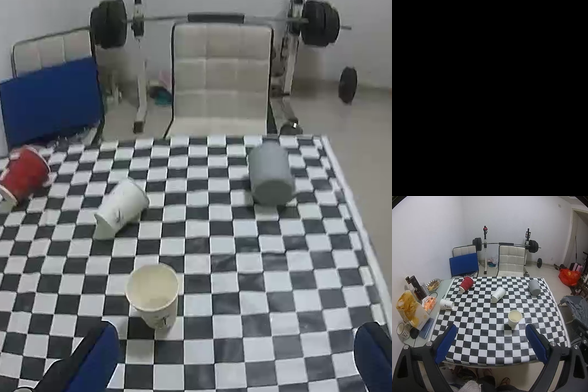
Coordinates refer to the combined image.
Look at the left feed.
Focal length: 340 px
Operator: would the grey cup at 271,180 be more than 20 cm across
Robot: No
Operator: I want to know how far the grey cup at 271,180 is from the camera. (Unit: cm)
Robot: 62.5 cm
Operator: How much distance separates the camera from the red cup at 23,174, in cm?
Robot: 62.6 cm
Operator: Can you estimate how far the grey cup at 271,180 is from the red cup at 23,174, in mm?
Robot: 521 mm
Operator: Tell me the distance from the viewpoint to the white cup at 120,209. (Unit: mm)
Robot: 584 mm
